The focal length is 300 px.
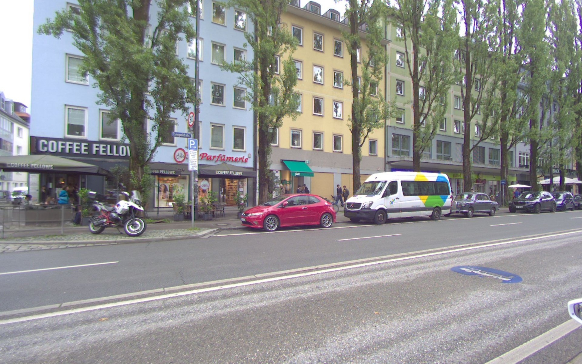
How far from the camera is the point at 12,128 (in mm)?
44723

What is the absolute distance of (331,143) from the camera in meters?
27.2

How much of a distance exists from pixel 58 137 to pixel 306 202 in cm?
1519

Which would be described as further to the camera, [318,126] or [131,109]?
[318,126]

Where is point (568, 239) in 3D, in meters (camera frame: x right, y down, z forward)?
(7.58, 1.46, 8.21)

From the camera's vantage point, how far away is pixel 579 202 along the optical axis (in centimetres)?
2821

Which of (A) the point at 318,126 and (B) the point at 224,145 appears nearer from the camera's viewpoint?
(B) the point at 224,145

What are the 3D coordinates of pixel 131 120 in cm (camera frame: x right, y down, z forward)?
(-682, -256, 1258)

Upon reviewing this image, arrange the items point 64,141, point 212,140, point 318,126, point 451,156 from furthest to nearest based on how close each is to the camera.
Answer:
1. point 451,156
2. point 318,126
3. point 212,140
4. point 64,141

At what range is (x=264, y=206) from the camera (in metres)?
11.7

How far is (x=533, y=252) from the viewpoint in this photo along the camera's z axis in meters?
6.40

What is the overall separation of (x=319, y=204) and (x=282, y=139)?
12856 millimetres

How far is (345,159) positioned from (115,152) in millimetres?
18611

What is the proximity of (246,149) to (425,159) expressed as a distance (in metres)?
19.0

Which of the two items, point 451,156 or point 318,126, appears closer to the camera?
point 318,126

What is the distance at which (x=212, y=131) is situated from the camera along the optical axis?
2206 cm

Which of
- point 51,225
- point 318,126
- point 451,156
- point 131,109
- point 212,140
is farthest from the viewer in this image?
point 451,156

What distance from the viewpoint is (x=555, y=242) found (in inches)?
297

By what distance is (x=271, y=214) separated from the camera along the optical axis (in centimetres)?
1168

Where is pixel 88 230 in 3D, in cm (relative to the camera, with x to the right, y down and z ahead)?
(-679, 149, 993)

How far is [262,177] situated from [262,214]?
19.4 feet

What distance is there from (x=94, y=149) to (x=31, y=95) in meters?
4.08

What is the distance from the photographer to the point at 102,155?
60.2ft
